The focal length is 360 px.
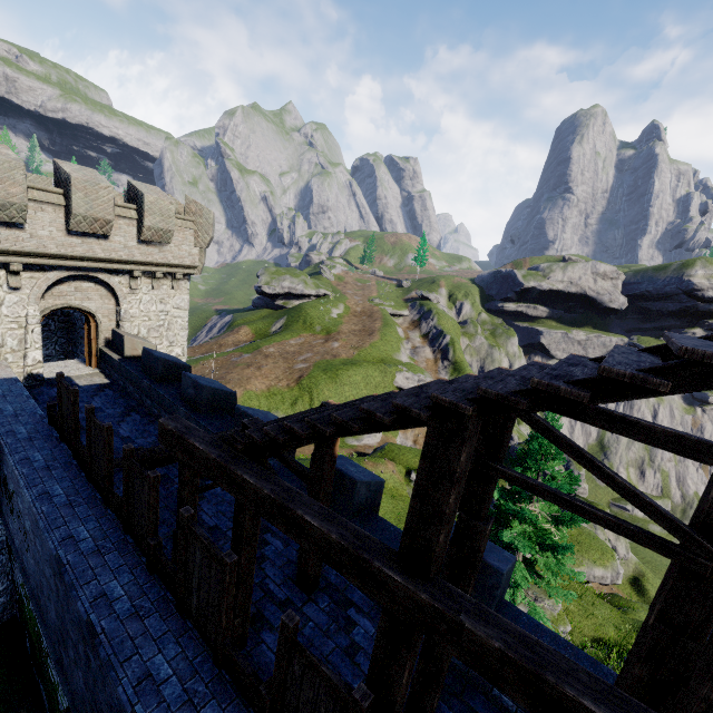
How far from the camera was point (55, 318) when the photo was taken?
20.2 meters

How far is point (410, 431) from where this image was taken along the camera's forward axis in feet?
139

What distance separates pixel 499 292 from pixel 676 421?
3917cm

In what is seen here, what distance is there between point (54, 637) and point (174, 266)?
46.3 ft

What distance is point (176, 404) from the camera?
11.3 meters

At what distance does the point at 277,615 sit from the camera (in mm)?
6395

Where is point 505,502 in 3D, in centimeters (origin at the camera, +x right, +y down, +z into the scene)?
(652, 642, 1563)

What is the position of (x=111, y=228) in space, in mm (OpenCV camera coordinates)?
(-9341, -4872, 13617)

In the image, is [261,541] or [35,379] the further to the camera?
[35,379]

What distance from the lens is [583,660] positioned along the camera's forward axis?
17.8ft

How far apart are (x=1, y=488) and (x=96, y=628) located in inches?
273

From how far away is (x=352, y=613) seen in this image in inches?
263

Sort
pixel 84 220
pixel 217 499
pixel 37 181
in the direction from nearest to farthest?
1. pixel 217 499
2. pixel 84 220
3. pixel 37 181

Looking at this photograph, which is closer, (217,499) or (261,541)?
(261,541)

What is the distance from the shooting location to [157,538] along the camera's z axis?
5617 millimetres

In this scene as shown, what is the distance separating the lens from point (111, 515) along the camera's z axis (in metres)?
6.68

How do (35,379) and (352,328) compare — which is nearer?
(35,379)

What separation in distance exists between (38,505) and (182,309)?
42.3 ft

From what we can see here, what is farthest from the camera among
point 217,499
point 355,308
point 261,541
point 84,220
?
point 355,308

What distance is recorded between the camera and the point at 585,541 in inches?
1007

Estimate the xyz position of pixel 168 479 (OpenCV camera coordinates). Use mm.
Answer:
(-4982, 3267, 9461)

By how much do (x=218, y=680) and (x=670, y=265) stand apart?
291 ft

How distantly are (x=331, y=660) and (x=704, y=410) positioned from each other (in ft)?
289
